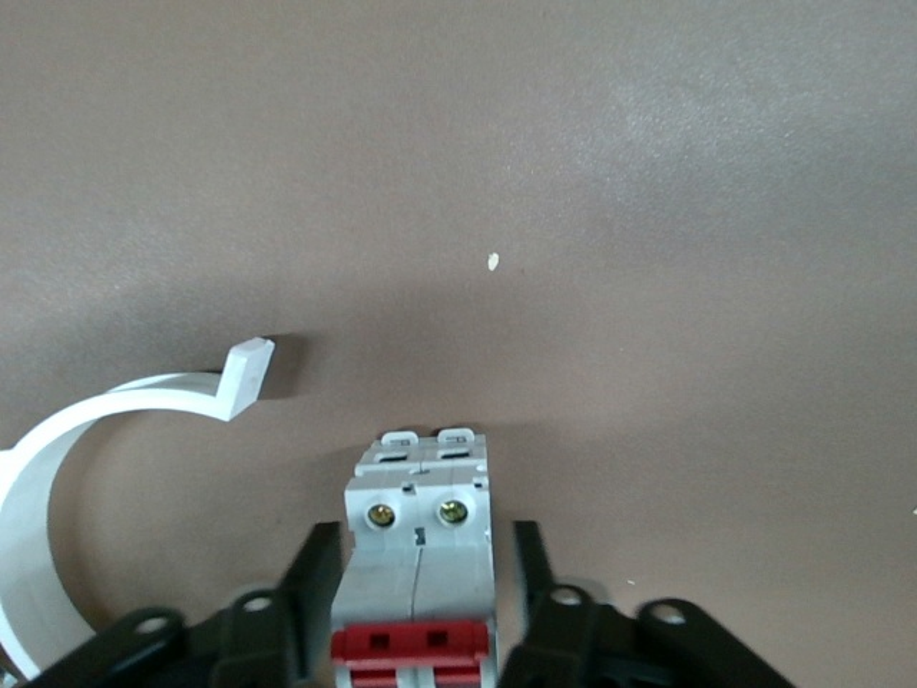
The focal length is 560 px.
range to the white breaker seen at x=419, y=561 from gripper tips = 0.033 meters
